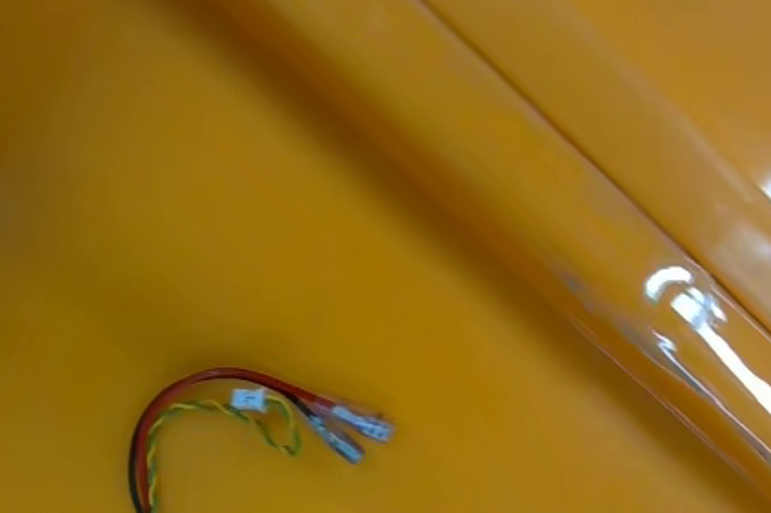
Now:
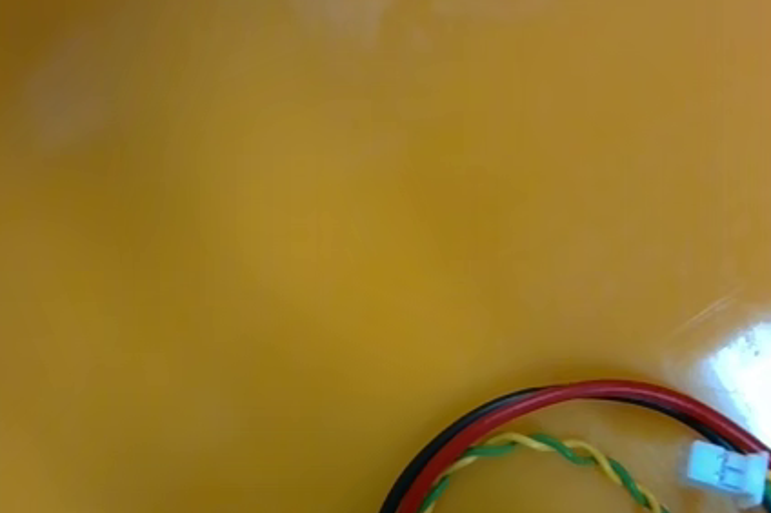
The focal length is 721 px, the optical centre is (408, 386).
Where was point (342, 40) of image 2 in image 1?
[47, 255]
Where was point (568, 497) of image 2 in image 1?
[212, 427]
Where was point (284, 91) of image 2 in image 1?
[30, 281]
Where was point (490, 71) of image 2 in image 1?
[111, 252]
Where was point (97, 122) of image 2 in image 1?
out of view
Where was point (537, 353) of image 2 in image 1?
[174, 366]
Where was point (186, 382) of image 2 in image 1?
[27, 414]
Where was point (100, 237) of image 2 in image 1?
out of view
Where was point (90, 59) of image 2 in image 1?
out of view
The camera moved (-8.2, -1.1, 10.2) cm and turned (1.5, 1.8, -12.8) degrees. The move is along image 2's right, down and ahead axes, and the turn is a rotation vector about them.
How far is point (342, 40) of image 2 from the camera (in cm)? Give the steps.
Match in image 1: (47, 255)
Lens distortion: small
Corrected for the turn = (47, 255) rotated by (-1.5, -1.8, 12.8) degrees = (57, 193)
Disparity in x = 57 - 342 = -285 px
Pixels from centre = 57 - 408 = -351 px
Depth = (focal length * move right - pixels from centre * move ahead) / disparity = (721 * (-8.2) - (-351) * 10.2) / (-285) = (-5912.2 - (-3580.2)) / (-285) = -2332 / (-285) = 8.2 cm
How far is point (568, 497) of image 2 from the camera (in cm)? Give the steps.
Match in image 1: (212, 427)
Lens distortion: small
Corrected for the turn = (212, 427) rotated by (-1.5, -1.8, 12.8) degrees = (181, 399)
Disparity in x = 181 - 568 = -387 px
Pixels from centre = 181 - 408 = -227 px
Depth = (focal length * move right - pixels from centre * move ahead) / disparity = (721 * (-8.2) - (-227) * 10.2) / (-387) = (-5912.2 - (-2315.4)) / (-387) = -3596.8 / (-387) = 9.3 cm
